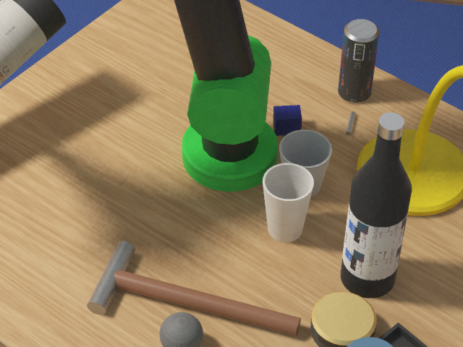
Is it the bottle at (377, 215) or the point at (244, 173) that's closer to the camera?
=> the bottle at (377, 215)
Quick one: depth of the hammer at (180, 296)?
=> approx. 1.53 m
What distance separates the can at (358, 60) from the camera?
=> approx. 1.75 m
In this picture, how far from the camera is the point at (385, 129)?
=> approx. 1.36 m
